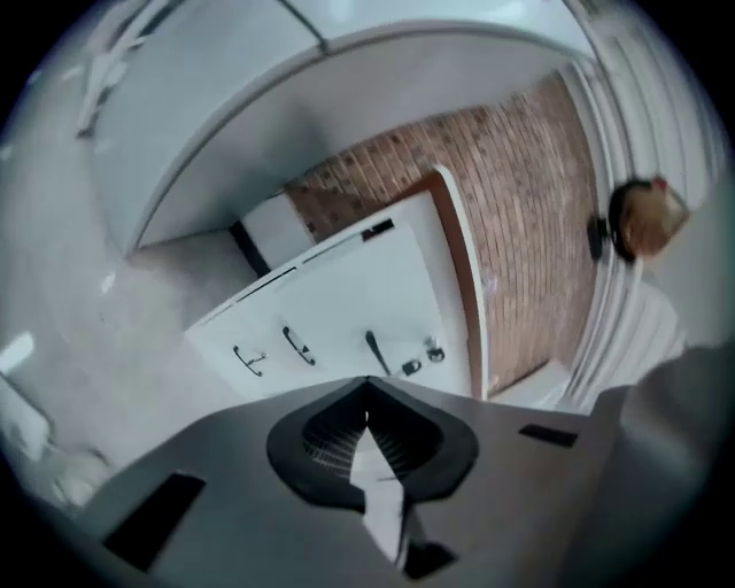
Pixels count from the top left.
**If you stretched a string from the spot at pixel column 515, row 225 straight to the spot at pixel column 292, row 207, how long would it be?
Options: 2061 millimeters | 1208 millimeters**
1208 millimeters

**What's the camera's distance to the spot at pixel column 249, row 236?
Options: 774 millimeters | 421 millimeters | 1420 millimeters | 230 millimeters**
774 millimeters

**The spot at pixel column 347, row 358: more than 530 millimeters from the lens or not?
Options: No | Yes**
No

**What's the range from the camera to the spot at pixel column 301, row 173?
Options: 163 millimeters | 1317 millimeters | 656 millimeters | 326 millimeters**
656 millimeters

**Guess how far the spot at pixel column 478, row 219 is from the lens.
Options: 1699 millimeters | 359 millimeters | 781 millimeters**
781 millimeters

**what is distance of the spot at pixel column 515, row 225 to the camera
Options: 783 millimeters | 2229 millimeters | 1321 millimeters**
783 millimeters

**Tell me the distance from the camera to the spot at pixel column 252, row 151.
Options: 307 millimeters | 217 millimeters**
307 millimeters

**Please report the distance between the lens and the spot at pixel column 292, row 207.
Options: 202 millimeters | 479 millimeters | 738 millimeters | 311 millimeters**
738 millimeters

